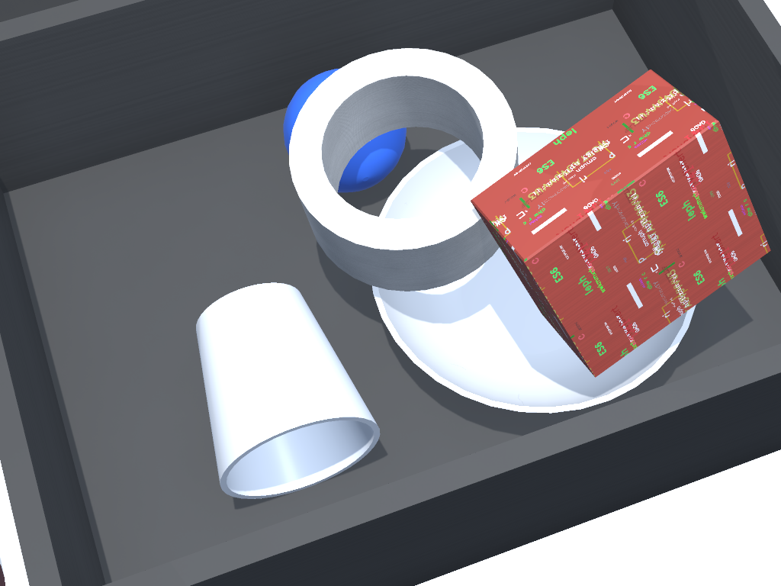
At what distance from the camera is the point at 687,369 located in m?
0.64

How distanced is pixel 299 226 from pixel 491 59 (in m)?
0.16

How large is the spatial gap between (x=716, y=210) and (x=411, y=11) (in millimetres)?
234

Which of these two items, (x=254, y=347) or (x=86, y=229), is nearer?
(x=254, y=347)

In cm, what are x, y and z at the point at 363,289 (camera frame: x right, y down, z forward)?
(-1.5, -0.2, 66.4)

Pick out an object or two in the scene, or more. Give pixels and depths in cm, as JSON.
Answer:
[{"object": "cup", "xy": [278, 394], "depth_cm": 55.3}, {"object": "box", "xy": [625, 220], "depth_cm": 52.0}]

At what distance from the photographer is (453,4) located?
2.286ft

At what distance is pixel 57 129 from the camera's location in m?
0.67

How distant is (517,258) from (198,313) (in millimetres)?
207

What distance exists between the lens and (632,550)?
0.60m

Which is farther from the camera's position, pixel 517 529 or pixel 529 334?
pixel 529 334

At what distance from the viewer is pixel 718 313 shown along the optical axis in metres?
0.66

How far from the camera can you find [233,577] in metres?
0.48

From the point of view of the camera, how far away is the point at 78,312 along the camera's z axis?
66.0cm

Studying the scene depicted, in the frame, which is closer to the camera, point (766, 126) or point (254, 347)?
point (254, 347)

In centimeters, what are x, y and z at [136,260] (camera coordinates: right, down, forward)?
(-13.9, -1.8, 67.4)

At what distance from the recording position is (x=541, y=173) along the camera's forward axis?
538mm

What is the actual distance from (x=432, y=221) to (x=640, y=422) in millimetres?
131
